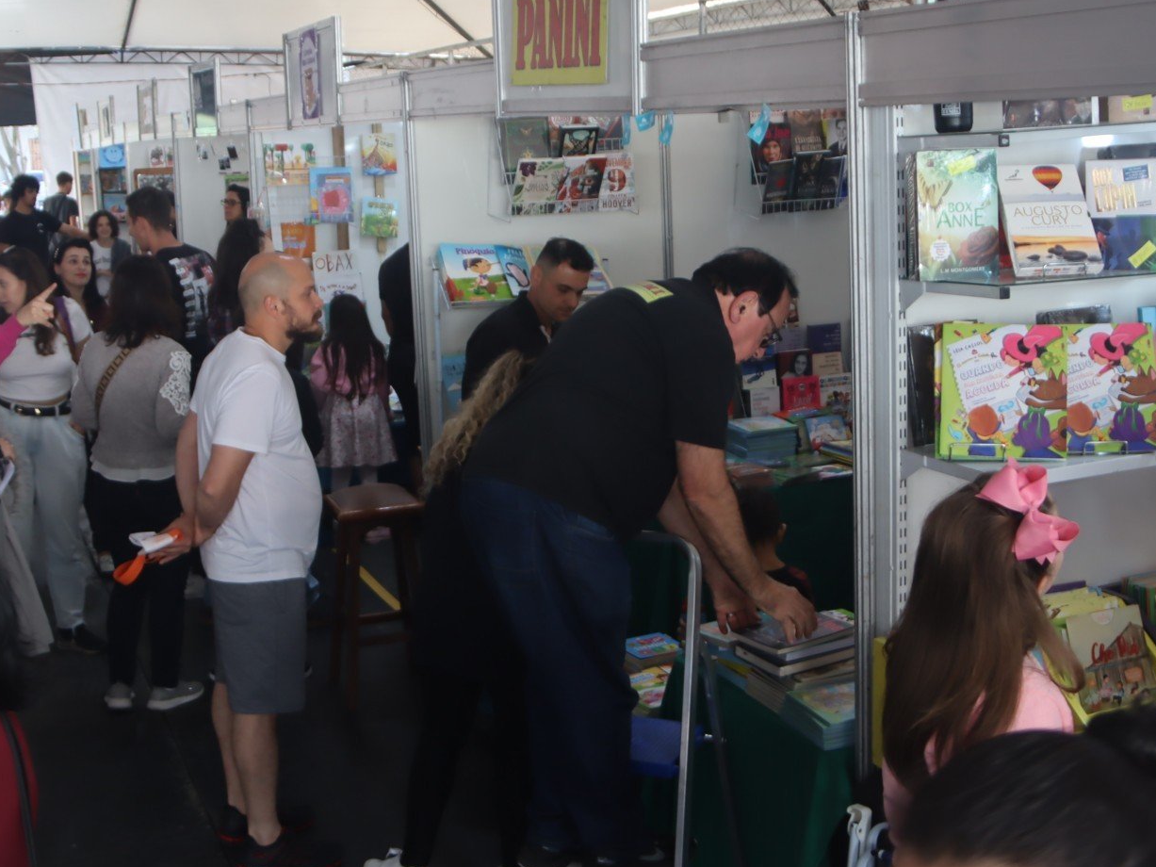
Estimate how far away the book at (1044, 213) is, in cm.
263.1
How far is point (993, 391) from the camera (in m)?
2.602
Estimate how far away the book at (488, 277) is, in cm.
517.6
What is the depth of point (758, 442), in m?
4.578
